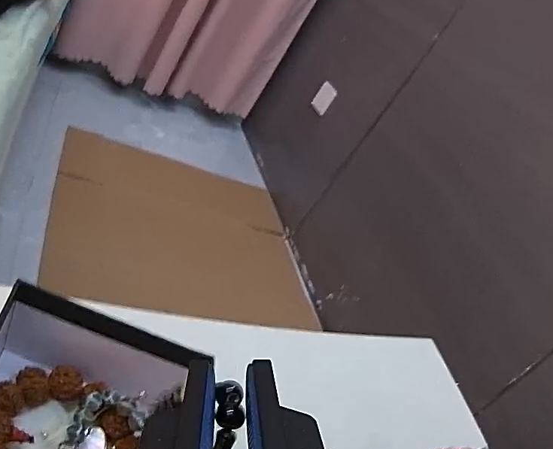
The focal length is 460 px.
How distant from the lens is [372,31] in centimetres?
126.6

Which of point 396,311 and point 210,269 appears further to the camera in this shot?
point 210,269

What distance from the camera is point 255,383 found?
106mm

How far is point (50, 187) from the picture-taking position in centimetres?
97.7

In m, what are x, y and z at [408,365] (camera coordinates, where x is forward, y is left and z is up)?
(0.410, -0.127, -0.130)

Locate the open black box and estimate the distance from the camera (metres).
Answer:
[44, 408], 0.190 metres

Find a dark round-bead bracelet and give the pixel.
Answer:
(228, 402)

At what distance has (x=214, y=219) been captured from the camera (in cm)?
124.0

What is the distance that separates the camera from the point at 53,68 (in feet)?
4.632

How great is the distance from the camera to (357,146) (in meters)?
1.207

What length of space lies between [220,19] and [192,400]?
1538mm

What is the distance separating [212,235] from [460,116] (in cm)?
67.1

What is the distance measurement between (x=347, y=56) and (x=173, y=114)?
0.657 metres

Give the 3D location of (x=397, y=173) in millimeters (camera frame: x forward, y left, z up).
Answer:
(1063, -286, 121)

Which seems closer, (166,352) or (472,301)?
(166,352)

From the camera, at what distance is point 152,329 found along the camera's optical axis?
284 mm

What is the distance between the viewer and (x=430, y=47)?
105.9 cm

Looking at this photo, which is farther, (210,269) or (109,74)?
(109,74)

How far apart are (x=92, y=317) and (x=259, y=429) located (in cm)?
13.6
